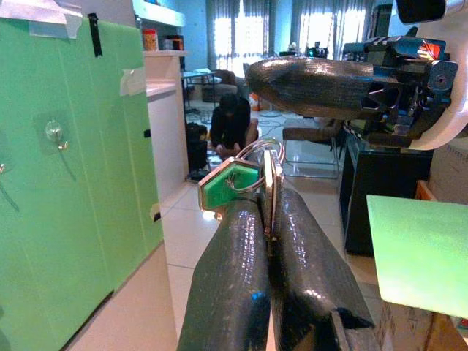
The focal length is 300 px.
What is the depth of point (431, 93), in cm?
14.5
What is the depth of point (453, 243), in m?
0.649
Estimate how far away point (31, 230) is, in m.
0.337
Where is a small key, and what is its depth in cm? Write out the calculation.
Pixel: (215, 191)
Opposite edges: (199, 204), (251, 162)
Apparent size = sqrt((251 - 199)^2 + (204 - 162)^2) = 67 px
True size: about 2.2 cm
Depth = focal length * true size / apparent size = 300 * 2.2 / 67 = 9.9 cm
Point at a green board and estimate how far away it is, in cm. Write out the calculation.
Pixel: (78, 229)
Opposite edges: (81, 27), (81, 325)
Apparent size = 325 - 27 = 298 px
True size: about 41.7 cm
Depth = focal length * true size / apparent size = 300 * 41.7 / 298 = 42.0 cm
